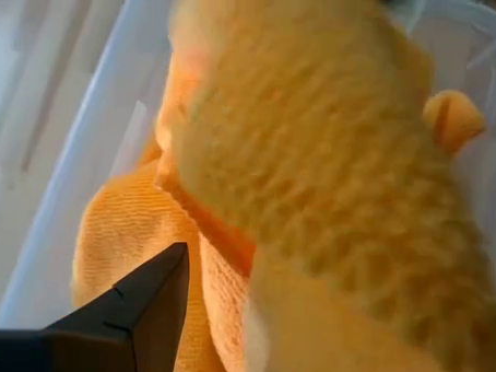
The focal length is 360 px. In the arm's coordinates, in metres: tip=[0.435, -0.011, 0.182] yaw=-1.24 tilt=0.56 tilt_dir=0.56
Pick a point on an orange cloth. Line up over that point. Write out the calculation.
Orange cloth: pixel (145, 214)
Going straight down, the gripper lands at: (270, 266)
Offset right in the image ≈ -0.051 m
Offset up in the image ≈ 0.022 m
Image right, in the arm's axes = (cos(yaw), sin(yaw)) = (cos(-1.24), sin(-1.24)) = (0.325, -0.946)
Image up, in the arm's axes = (-sin(yaw), cos(yaw)) = (0.946, 0.325)
Move = offset right × image right + offset up × image up = -0.051 × (0.325, -0.946) + 0.022 × (0.946, 0.325) = (0.004, 0.055) m
Goal = tip + move = (0.435, -0.011) + (0.004, 0.055) = (0.439, 0.044) m
Length of the move = √(0.004² + 0.055²) = 0.055 m
Already lined up (within 0.02 m)? 0.055 ≥ 0.02, so no
